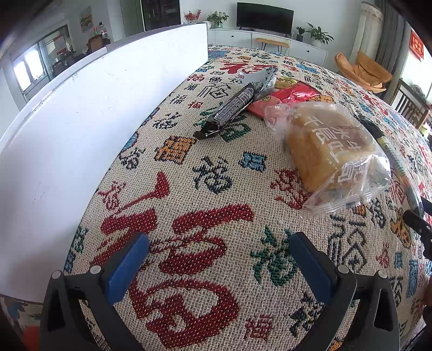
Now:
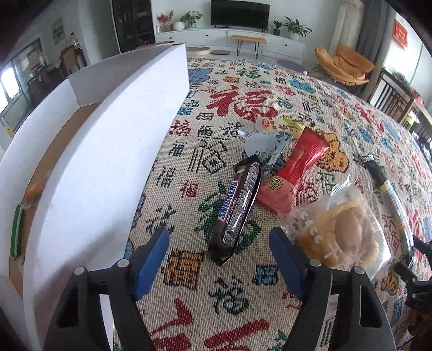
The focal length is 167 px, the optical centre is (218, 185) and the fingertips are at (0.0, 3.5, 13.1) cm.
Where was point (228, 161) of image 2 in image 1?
[230, 93]
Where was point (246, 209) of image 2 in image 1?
[238, 109]
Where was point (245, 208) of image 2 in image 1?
[237, 108]
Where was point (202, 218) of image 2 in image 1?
[202, 118]
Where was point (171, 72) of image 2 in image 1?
[193, 40]
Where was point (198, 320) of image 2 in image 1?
[175, 192]
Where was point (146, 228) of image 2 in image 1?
[153, 124]
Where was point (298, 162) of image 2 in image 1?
[286, 90]
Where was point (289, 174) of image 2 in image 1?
[277, 94]
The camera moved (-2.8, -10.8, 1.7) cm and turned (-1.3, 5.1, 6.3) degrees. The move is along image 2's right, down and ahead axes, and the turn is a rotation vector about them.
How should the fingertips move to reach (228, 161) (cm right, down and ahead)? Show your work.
In image 1: (230, 93)
Lens distortion: too large to triangulate
Estimated depth ≈ 19.1 cm
Right of the camera = (x − centre x) × depth ÷ focal length = (228 − 218) × 19.1 ÷ 167 = 1.1 cm
Down from the camera = (y − centre y) × depth ÷ focal length = (161 − 185) × 19.1 ÷ 167 = -2.7 cm
Offset = (right, down, depth) − fingertips = (1.1, -2.7, 19.1) − (0.0, 3.5, 13.1) = (1.1, -6.2, 6.0) cm
Between the fingers? no
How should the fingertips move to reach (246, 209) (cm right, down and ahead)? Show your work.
In image 1: (238, 109)
Lens distortion: too large to triangulate
Estimated depth ≈ 14.4 cm
Right of the camera = (x − centre x) × depth ÷ focal length = (246 − 218) × 14.4 ÷ 167 = 2.4 cm
Down from the camera = (y − centre y) × depth ÷ focal length = (209 − 185) × 14.4 ÷ 167 = 2.1 cm
Offset = (right, down, depth) − fingertips = (2.4, 2.1, 14.4) − (0.0, 3.5, 13.1) = (2.4, -1.4, 1.3) cm
Between the fingers? no
